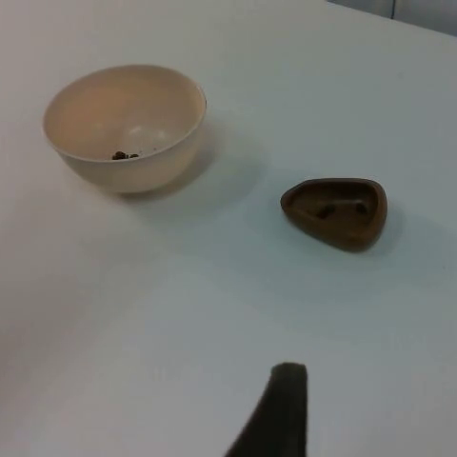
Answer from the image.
Ignore everything else; how wide is the bowl at <140, 113>? I need it in cm. No need to be exact. Return JSON. -> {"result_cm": 14}
